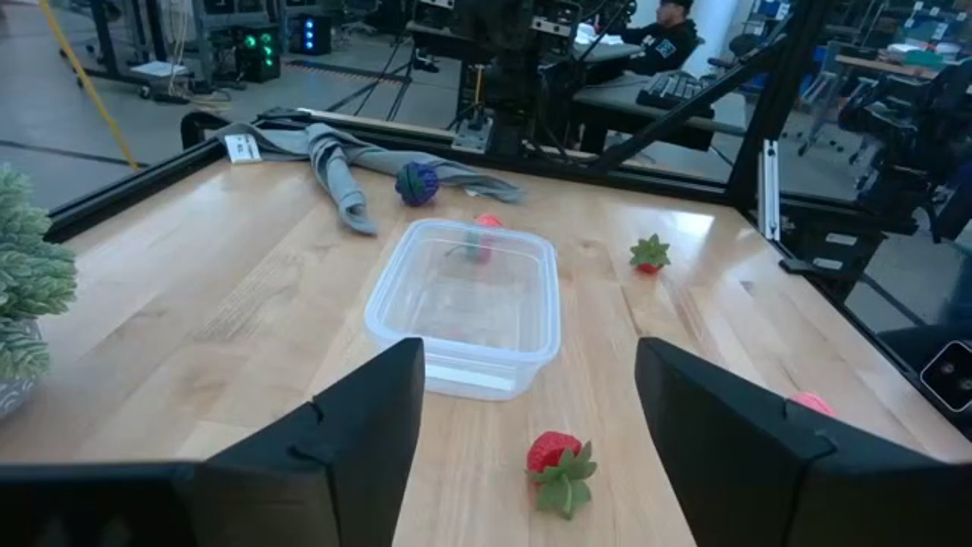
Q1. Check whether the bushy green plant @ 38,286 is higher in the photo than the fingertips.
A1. yes

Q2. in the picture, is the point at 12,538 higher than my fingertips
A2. no

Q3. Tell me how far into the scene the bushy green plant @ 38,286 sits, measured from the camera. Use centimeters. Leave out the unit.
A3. 22.7

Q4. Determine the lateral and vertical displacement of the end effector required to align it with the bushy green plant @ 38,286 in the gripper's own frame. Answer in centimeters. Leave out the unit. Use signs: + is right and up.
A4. -22.1, -2.6

